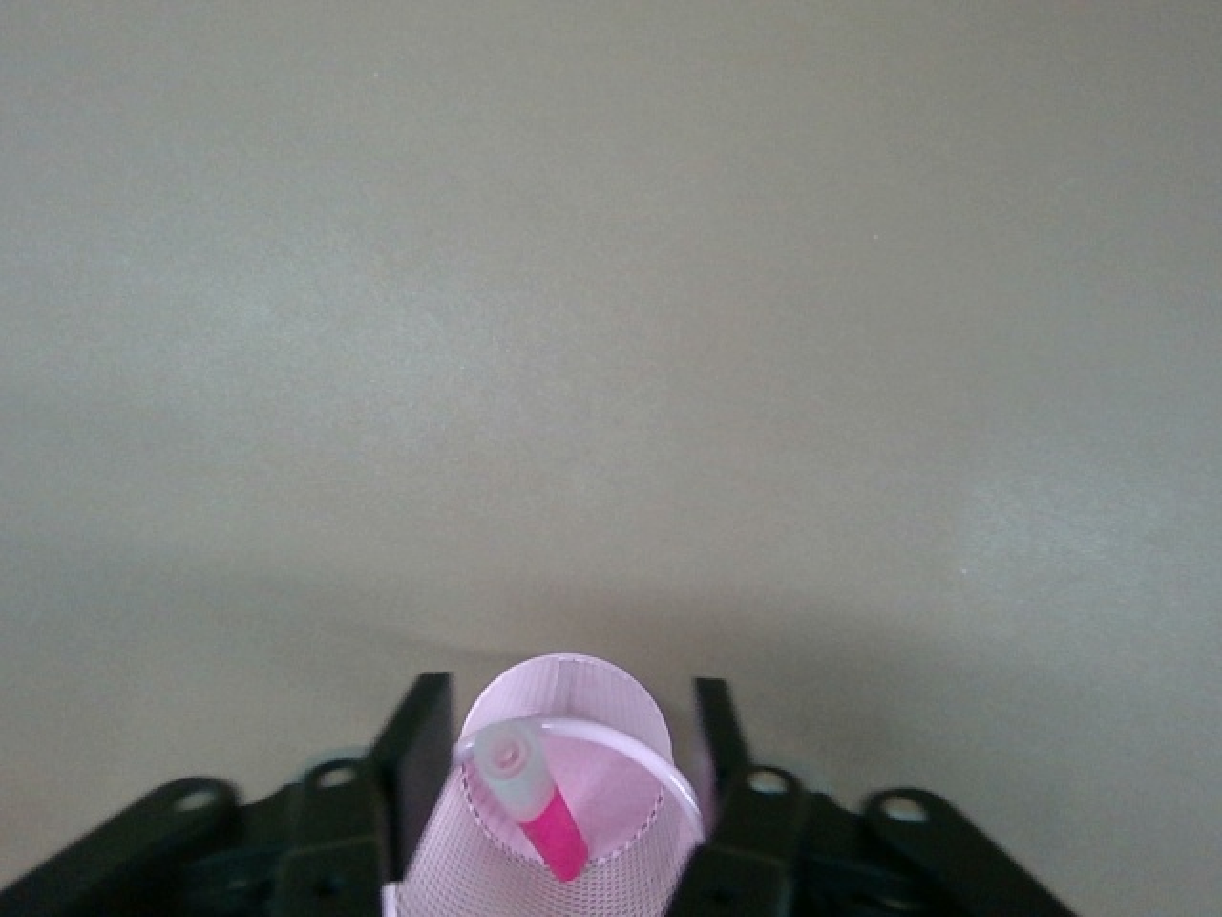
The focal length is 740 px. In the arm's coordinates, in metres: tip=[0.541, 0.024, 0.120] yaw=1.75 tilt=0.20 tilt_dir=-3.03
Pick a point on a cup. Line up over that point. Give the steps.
Cup: pixel (621, 736)
Spot straight below the gripper: (575, 719)
Offset right in the picture ≈ 0.012 m
Offset up in the picture ≈ -0.003 m
Picture right, in the arm's axes = (cos(yaw), sin(yaw)) = (cos(1.75), sin(1.75)) = (-0.178, 0.984)
Picture up, in the arm's axes = (-sin(yaw), cos(yaw)) = (-0.984, -0.178)
Move = offset right × picture right + offset up × picture up = 0.012 × (-0.178, 0.984) + (-0.003) × (-0.984, -0.178) = (0.001, 0.012) m
New position = tip + move = (0.541, 0.024) + (0.001, 0.012) = (0.542, 0.036) m
Distance to move = √(0.001² + 0.012²) = 0.012 m
Lined up to begin with (within 0.02 m)? 0.012 < 0.02, so yes
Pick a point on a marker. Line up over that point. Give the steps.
Marker: pixel (545, 822)
Spot straight below the gripper: (575, 719)
Offset right in the picture ≈ -0.011 m
Offset up in the picture ≈ -0.032 m
Picture right, in the arm's axes = (cos(yaw), sin(yaw)) = (cos(1.75), sin(1.75)) = (-0.178, 0.984)
Picture up, in the arm's axes = (-sin(yaw), cos(yaw)) = (-0.984, -0.178)
Move = offset right × picture right + offset up × picture up = -0.011 × (-0.178, 0.984) + (-0.032) × (-0.984, -0.178) = (0.033, -0.005) m
New position = tip + move = (0.541, 0.024) + (0.033, -0.005) = (0.574, 0.019) m
Distance to move = √(0.033² + (-0.005)²) = 0.033 m
Lined up to begin with (within 0.02 m)? 0.033 ≥ 0.02, so no
